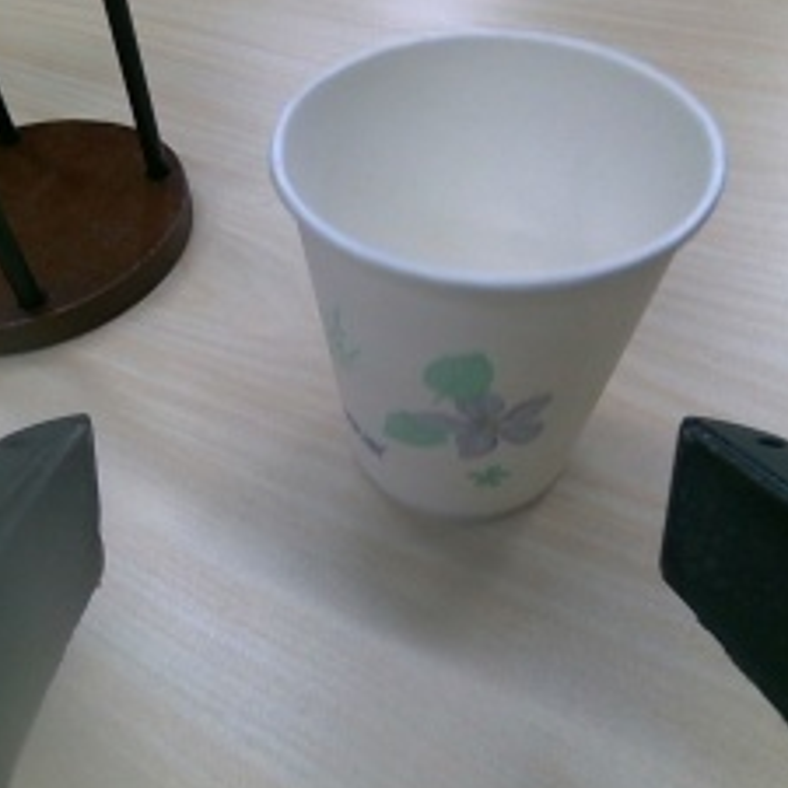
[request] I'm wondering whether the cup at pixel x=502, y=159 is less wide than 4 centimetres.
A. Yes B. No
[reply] B.
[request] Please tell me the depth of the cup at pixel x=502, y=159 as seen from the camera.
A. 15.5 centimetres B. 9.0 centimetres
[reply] A.
